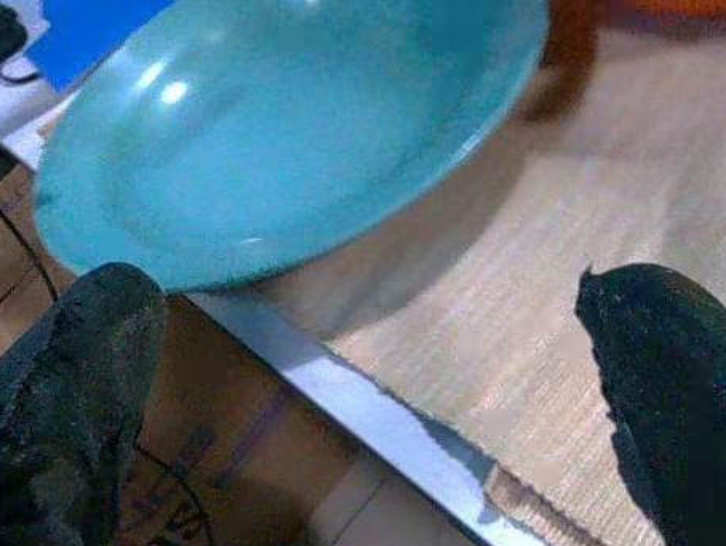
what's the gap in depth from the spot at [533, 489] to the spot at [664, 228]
2.8 cm
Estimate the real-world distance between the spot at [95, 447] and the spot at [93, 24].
38.1 cm
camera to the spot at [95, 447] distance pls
7.3 cm
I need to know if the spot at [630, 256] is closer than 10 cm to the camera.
no
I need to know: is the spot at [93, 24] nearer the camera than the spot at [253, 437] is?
yes
